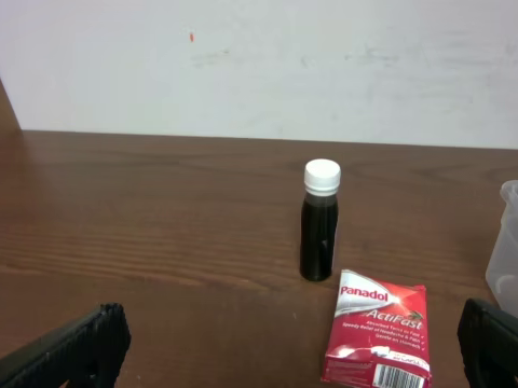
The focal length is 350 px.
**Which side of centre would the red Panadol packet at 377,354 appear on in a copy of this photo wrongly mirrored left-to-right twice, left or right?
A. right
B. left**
A

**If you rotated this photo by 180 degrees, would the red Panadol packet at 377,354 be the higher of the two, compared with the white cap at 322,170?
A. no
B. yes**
B

